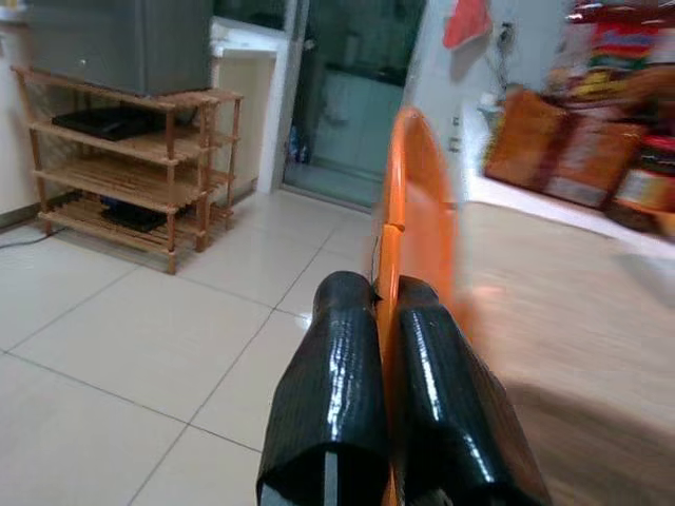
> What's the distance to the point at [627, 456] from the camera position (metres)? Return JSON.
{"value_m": 0.202}
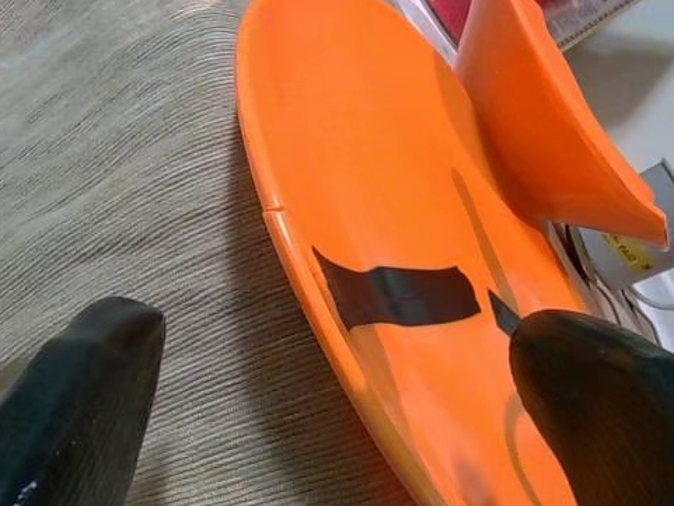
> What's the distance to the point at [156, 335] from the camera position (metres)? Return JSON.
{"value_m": 0.093}
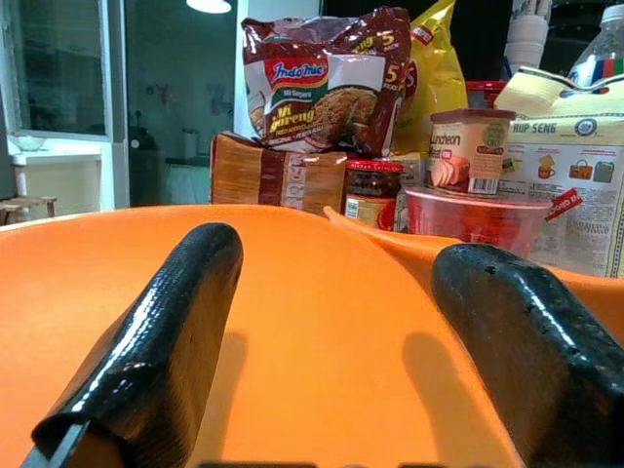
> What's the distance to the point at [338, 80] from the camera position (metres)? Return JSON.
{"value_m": 0.440}
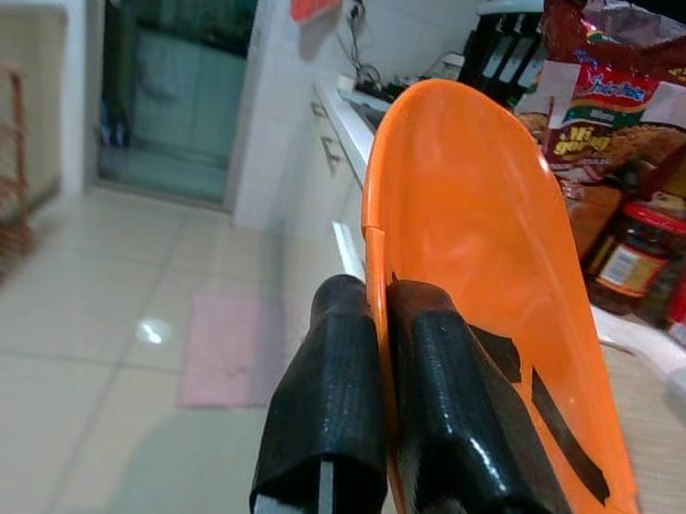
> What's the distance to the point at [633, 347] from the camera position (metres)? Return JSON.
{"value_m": 0.418}
